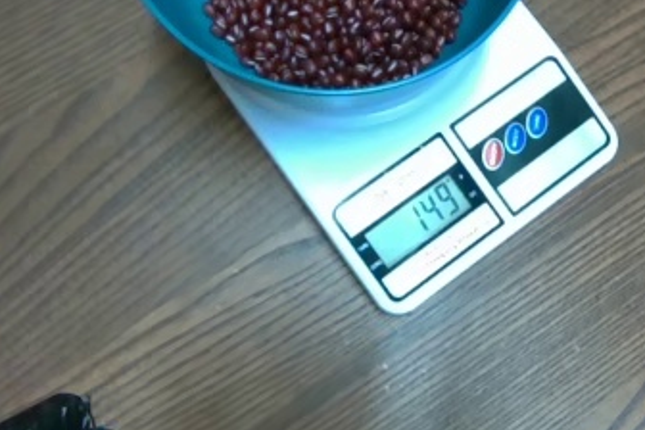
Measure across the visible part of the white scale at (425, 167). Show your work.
Real span ~ 15.1 cm
Edges: (301, 196), (541, 26)
Span in the image = sqrt((541 - 301)**2 + (196 - 26)**2) = 294 px
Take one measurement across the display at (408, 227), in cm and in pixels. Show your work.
Real span ~ 5.1 cm
Edges: (377, 251), (460, 189)
Span in the image = sqrt((460 - 377)**2 + (251 - 189)**2) = 104 px
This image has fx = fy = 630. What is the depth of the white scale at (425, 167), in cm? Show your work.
Depth = focal length * real span / span in the image = 630 * 15.1 / 294 = 32.4 cm
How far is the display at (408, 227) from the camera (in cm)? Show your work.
Depth = focal length * real span / span in the image = 630 * 5.1 / 104 = 30.9 cm
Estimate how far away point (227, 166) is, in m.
0.32
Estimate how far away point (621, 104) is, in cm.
34.2
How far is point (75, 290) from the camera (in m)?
0.30
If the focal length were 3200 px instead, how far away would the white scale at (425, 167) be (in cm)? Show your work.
Depth = focal length * real span / span in the image = 3200 * 15.1 / 294 = 164.4 cm
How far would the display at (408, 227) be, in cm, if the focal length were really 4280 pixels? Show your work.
Depth = focal length * real span / span in the image = 4280 * 5.1 / 104 = 209.9 cm
